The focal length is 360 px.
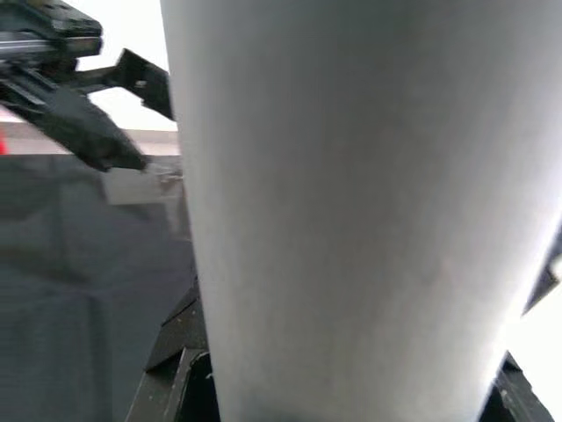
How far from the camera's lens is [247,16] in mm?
37

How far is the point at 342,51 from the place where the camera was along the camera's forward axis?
35 mm

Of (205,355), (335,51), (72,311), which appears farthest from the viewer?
(72,311)

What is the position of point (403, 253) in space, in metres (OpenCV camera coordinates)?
(0.014, 0.005, 0.041)

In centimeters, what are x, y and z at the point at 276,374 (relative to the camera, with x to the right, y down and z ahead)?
(-0.1, 2.5, 5.3)

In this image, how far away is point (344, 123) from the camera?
3.7 centimetres

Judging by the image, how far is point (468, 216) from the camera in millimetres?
40

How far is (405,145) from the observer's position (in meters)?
0.04

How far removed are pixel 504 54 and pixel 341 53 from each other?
1.6 centimetres

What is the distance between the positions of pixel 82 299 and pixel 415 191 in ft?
0.76

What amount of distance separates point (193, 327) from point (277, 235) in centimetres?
3.5

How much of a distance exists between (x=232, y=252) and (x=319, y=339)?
1.7cm

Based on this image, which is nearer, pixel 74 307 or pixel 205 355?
pixel 205 355

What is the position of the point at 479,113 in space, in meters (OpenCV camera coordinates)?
(0.020, -0.010, 0.036)

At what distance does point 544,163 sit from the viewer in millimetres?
40

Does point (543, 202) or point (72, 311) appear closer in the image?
point (543, 202)

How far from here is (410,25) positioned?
0.03 meters

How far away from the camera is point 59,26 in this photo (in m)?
0.17

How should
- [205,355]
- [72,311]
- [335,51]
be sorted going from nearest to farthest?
[335,51] → [205,355] → [72,311]

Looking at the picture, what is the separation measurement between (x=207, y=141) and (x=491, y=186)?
34mm

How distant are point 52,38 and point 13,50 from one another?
20 mm

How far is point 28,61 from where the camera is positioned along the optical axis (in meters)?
0.17
